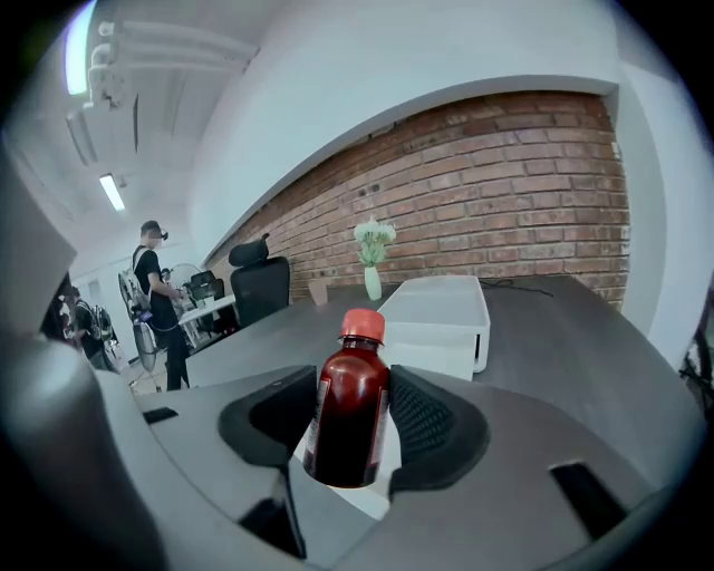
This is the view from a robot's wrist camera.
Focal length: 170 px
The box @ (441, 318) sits 0.270 metres from the camera.
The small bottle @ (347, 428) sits 0.091 metres from the camera.
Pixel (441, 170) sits 0.536 metres from the camera.
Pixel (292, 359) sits 0.383 metres from the camera.
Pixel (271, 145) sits 0.778 metres from the camera.
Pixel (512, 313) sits 0.337 metres from the camera.
